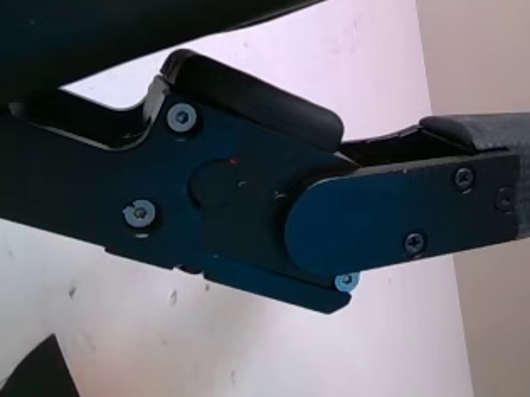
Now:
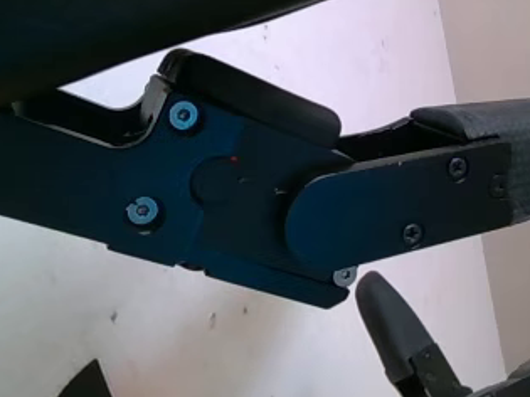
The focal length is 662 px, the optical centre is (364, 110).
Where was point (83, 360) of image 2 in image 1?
[40, 335]
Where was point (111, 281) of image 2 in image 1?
[71, 258]
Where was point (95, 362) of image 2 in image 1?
[52, 337]
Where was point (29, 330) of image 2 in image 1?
out of view
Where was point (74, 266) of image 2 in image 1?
[33, 242]
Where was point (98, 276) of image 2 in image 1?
[57, 252]
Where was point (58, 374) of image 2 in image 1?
[13, 349]
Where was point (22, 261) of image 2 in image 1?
out of view
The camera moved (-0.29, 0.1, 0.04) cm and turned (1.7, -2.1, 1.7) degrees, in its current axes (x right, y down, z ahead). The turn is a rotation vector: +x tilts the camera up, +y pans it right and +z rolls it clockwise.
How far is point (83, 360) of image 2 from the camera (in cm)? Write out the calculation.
Same point in image 1: (40, 335)
Lens distortion: small
Corrected for the turn = (40, 335) rotated by (-1.7, 2.1, -1.7) degrees = (73, 362)
Disparity in x = 73 - 83 = -10 px
Pixels from centre = 73 - 364 = -291 px
Depth = (focal length * move right - pixels from centre * move ahead) / disparity = (662 * (-0.29) - (-291) * 0.04) / (-10) = (-191.98 - (-11.64)) / (-10) = -180.34 / (-10) = 18.0 cm
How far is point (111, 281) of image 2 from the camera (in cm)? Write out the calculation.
Same point in image 1: (71, 258)
Lens distortion: small
Corrected for the turn = (71, 258) rotated by (-1.7, 2.1, -1.7) degrees = (102, 285)
Disparity in x = 102 - 111 = -9 px, too small to triangulate
Estimated depth ~ 18.3 cm
